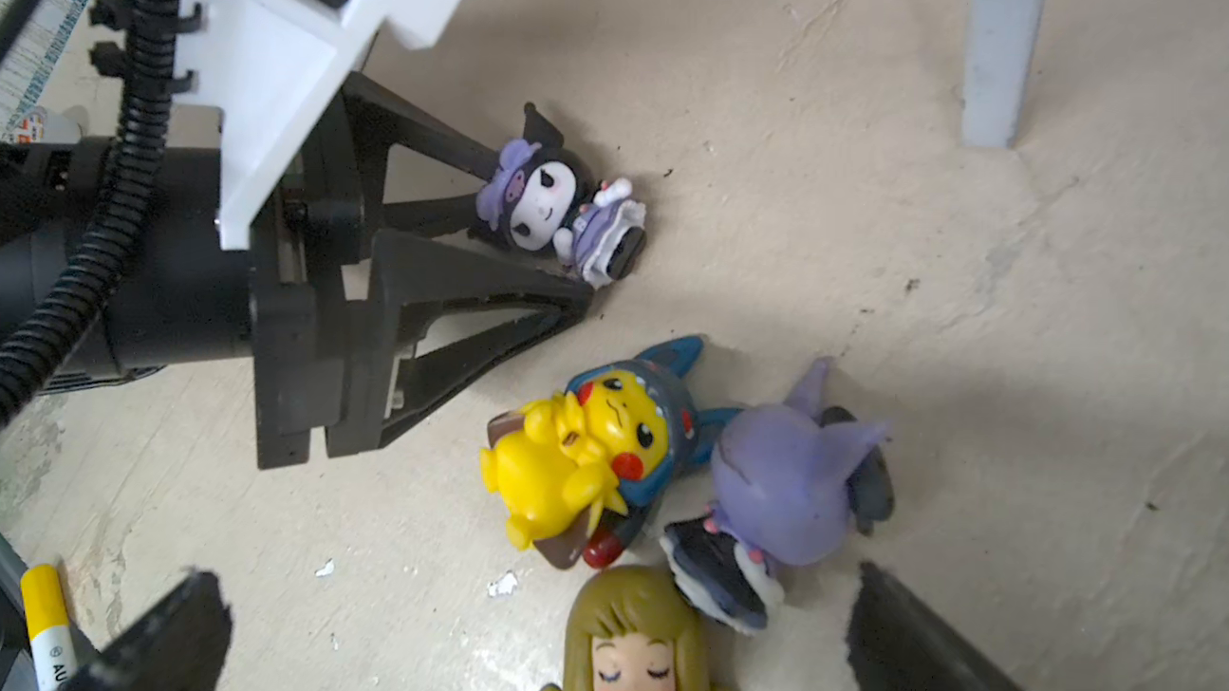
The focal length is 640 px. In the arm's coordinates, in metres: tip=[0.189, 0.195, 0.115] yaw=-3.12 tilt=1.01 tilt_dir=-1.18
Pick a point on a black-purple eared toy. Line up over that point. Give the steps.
Black-purple eared toy: pixel (550, 200)
Spot straight below the gripper: (688, 603)
Offset right in the picture: about -0.037 m
Offset up in the picture: about 0.115 m
Picture right, in the arm's axes = (cos(yaw), sin(yaw)) = (cos(-3.12), sin(-3.12)) = (-1.000, -0.022)
Picture up, in the arm's axes = (-sin(yaw), cos(yaw)) = (0.022, -1.000)
Move = offset right * picture right + offset up * picture up = -0.037 * (-1.000, -0.022) + 0.115 * (0.022, -1.000) = (0.040, -0.114) m
Target = tip + move = (0.189, 0.195) + (0.040, -0.114) = (0.229, 0.081) m
Length of the move = sqrt(0.040^2 + (-0.114)^2) = 0.121 m
Lined up to begin with (within 0.02 m)? 0.121 >= 0.02, so no
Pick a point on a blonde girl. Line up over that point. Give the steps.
Blonde girl: pixel (641, 687)
Spot straight below the gripper: (688, 603)
Offset right in the picture: about -0.012 m
Offset up in the picture: about -0.017 m
Picture right, in the arm's axes = (cos(yaw), sin(yaw)) = (cos(-3.12), sin(-3.12)) = (-1.000, -0.022)
Picture up, in the arm's axes = (-sin(yaw), cos(yaw)) = (0.022, -1.000)
Move = offset right * picture right + offset up * picture up = -0.012 * (-1.000, -0.022) + (-0.017) * (0.022, -1.000) = (0.012, 0.017) m
Target = tip + move = (0.189, 0.195) + (0.012, 0.017) = (0.201, 0.212) m
Length of the move = sqrt(0.012^2 + 0.017^2) = 0.021 m
Lined up to begin with (within 0.02 m)? 0.021 >= 0.02, so no
